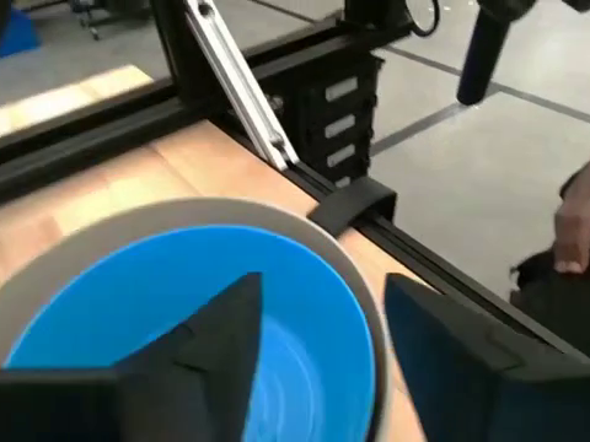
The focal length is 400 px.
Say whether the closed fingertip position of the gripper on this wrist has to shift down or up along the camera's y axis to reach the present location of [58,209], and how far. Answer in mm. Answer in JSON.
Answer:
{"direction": "up", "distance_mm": 29}

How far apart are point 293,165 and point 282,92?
4.94 inches

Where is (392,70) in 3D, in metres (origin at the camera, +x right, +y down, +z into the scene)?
(0.561, -0.865, 2.293)

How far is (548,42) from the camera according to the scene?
2.473 metres

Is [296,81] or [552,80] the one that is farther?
[552,80]

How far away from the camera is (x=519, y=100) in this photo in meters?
1.973

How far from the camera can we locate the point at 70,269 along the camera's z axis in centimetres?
18.8

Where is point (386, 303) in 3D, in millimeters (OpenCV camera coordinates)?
(24, 22, 106)

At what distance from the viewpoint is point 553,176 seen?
152.7cm

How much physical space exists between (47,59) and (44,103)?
2693 mm

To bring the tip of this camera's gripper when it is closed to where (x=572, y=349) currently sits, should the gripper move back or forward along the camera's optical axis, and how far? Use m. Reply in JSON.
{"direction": "forward", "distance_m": 0.081}

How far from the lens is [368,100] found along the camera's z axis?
1.543ft

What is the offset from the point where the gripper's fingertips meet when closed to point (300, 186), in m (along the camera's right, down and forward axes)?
(-0.005, -0.045, 0.177)

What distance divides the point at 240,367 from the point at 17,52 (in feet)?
11.351

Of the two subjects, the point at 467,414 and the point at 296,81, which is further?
the point at 296,81

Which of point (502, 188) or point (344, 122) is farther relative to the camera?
point (502, 188)

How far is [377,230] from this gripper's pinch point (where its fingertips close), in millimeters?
150

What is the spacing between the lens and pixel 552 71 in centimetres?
216.9

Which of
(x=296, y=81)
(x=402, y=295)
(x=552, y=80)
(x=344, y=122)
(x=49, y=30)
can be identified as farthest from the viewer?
(x=49, y=30)

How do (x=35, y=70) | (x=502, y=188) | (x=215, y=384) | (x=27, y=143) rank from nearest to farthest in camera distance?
(x=215, y=384) → (x=27, y=143) → (x=502, y=188) → (x=35, y=70)

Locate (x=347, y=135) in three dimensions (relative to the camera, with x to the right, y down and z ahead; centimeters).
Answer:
(6.2, -10.2, 47.8)

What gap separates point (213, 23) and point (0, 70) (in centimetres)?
294.1

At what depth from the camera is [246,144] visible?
0.332 m

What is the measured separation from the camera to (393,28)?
46.0 cm

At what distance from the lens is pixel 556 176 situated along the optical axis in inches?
60.10

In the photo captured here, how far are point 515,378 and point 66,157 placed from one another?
0.333m

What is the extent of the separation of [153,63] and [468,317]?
2702 millimetres
